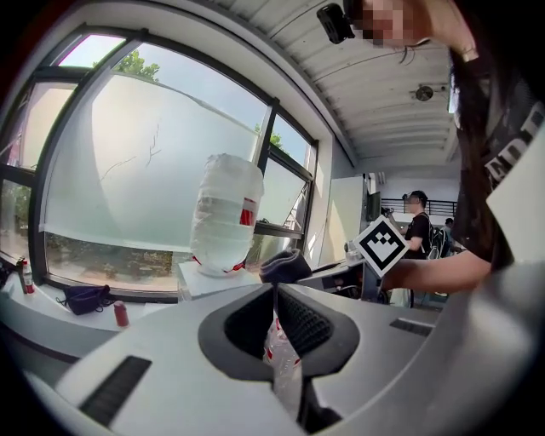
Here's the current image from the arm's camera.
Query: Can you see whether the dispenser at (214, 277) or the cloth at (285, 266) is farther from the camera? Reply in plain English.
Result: The dispenser is the more distant one.
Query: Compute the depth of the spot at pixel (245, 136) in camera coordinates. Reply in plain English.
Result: The depth is 1109 mm.
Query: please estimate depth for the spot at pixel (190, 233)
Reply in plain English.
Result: It's roughly 874 mm from the lens.
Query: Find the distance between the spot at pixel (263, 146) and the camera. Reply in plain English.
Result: About 1168 mm from the camera.
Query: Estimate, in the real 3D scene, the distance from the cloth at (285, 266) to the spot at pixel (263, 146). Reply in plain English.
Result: Best guess: 1253 mm.
